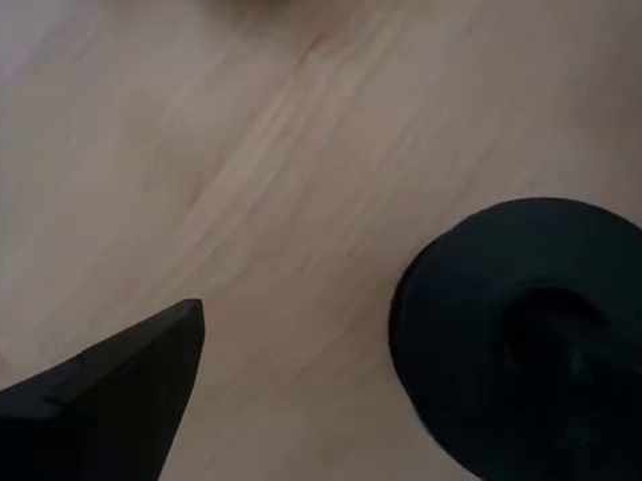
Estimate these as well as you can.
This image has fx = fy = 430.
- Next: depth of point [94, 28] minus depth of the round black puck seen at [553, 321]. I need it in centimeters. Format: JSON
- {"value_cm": 7.1}
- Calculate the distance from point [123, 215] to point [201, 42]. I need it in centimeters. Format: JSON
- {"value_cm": 6.9}
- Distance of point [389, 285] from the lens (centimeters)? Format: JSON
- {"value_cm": 14.1}
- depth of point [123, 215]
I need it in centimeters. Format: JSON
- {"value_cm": 15.0}
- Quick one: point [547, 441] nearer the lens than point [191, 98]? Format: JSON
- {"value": true}
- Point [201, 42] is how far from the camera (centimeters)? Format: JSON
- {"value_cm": 15.7}
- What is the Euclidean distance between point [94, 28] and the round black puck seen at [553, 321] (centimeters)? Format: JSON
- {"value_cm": 18.0}
